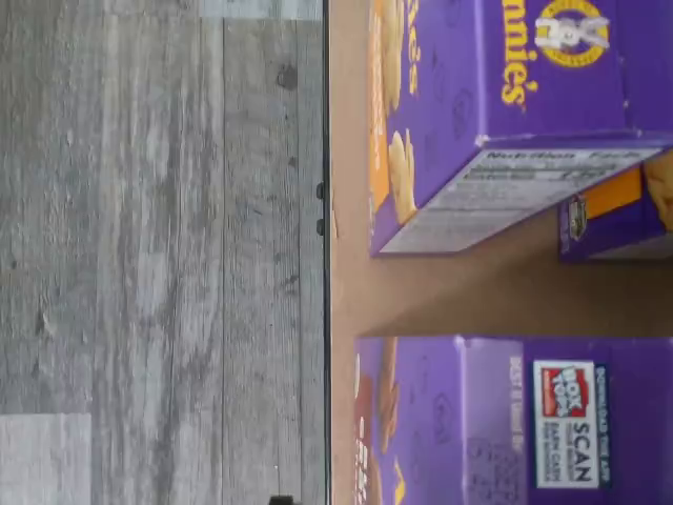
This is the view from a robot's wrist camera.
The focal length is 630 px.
Input: How far away from the viewer does point x=588, y=173 sit? A rough figure will do. Don't use digits.
Output: One hundred sixty-three millimetres
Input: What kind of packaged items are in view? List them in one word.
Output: Boxes
Input: What's the distance from my viewpoint to point x=627, y=214? A rough figure will do. Don't use digits.
Output: Two hundred seventy millimetres
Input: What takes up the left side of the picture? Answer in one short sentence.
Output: It is a gray wood-look plank surface.
Input: Could you check which is nearer to the camera, point x=441, y=22 or the point at x=494, y=300?
Output: Point x=441, y=22
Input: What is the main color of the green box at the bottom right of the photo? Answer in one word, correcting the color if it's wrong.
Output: Purple
Input: How far does point x=417, y=458 lie from the point of view of this shot? A rough figure will do. Don't use digits.
Output: One hundred sixty-one millimetres
